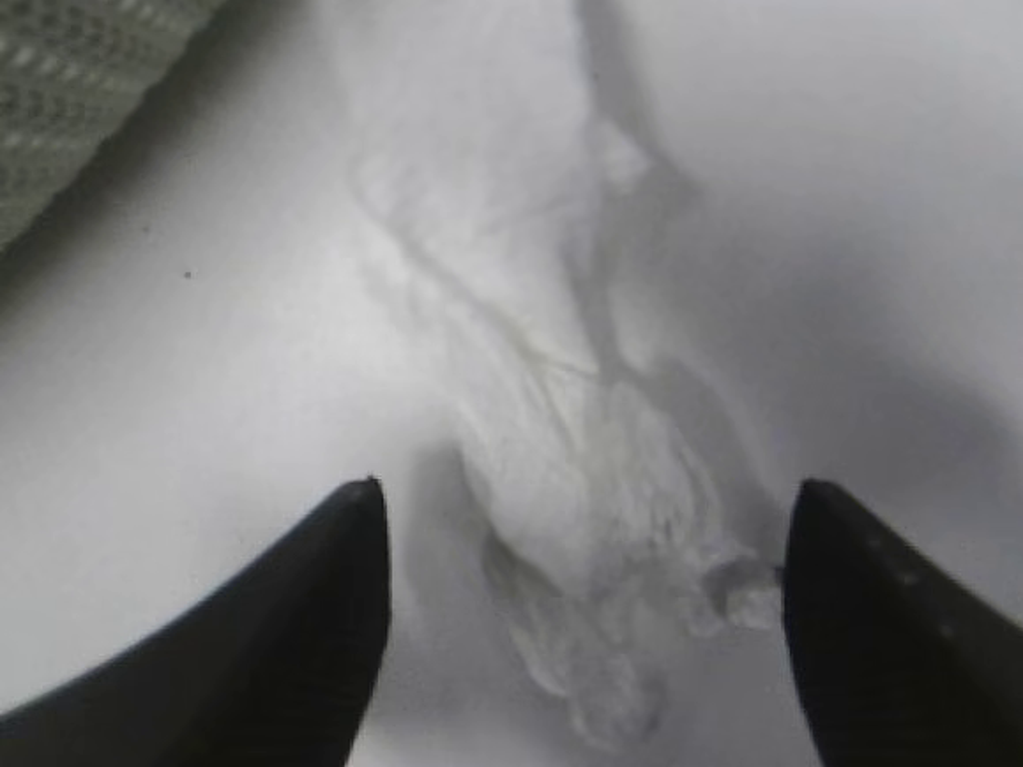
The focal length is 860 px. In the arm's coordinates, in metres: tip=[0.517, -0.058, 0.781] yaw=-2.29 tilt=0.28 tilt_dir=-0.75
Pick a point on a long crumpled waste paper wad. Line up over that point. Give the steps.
Long crumpled waste paper wad: pixel (568, 430)
Spot straight below the gripper: (584, 525)
Offset right in the image ≈ -0.003 m
Offset up in the image ≈ 0.014 m
Image right, in the arm's axes = (cos(yaw), sin(yaw)) = (cos(-2.29), sin(-2.29)) = (-0.659, -0.752)
Image up, in the arm's axes = (-sin(yaw), cos(yaw)) = (0.752, -0.659)
Move = offset right × image right + offset up × image up = -0.003 × (-0.659, -0.752) + 0.014 × (0.752, -0.659) = (0.013, -0.007) m
Goal = tip + move = (0.517, -0.058) + (0.013, -0.007) = (0.530, -0.065) m
Distance to move = √(0.013² + (-0.007)²) = 0.015 m
Lined up already (within 0.02 m)? 0.015 < 0.02, so yes
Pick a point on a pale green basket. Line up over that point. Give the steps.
Pale green basket: pixel (89, 41)
Spot straight below the gripper: (584, 525)
Offset right in the image ≈ -0.062 m
Offset up in the image ≈ 0.066 m
Image right, in the arm's axes = (cos(yaw), sin(yaw)) = (cos(-2.29), sin(-2.29)) = (-0.659, -0.752)
Image up, in the arm's axes = (-sin(yaw), cos(yaw)) = (0.752, -0.659)
Move = offset right × image right + offset up × image up = -0.062 × (-0.659, -0.752) + 0.066 × (0.752, -0.659) = (0.090, 0.003) m
Goal = tip + move = (0.517, -0.058) + (0.090, 0.003) = (0.607, -0.055) m
Distance to move = √(0.090² + 0.003²) = 0.090 m
Lined up already (within 0.02 m)? 0.090 ≥ 0.02, so no
